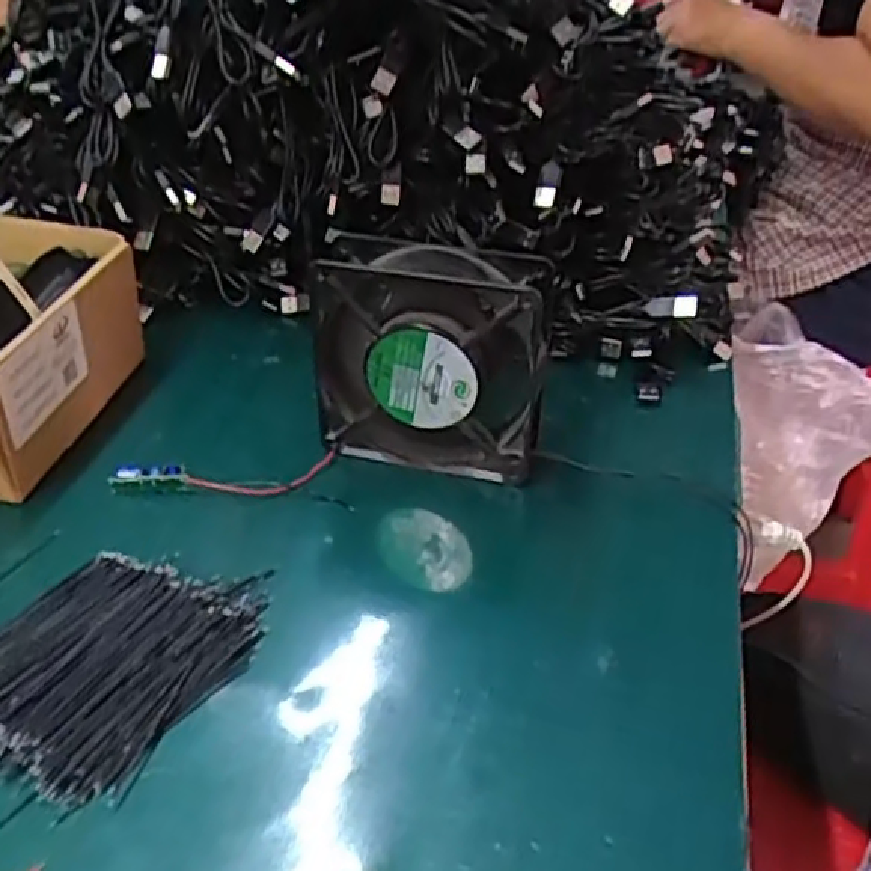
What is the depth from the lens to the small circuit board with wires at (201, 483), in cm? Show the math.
Opposite edges: (108, 482), (334, 460)
Actual size parallel to the image plane ≈ 12.5 cm
Size in the image = √((334 - 108)² + (482 - 460)²) = 227 px
Focal length ≈ 880 px
Distance = focal length × actual size / size in the image = 880 × 12.5 / 227 = 48.5 cm
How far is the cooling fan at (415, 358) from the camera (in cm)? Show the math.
Opposite edges: (430, 244), (430, 471)
Actual size parallel to the image plane ≈ 12.3 cm
Size in the image = 471 - 244 = 227 px
Distance = focal length × actual size / size in the image = 880 × 12.3 / 227 = 47.7 cm
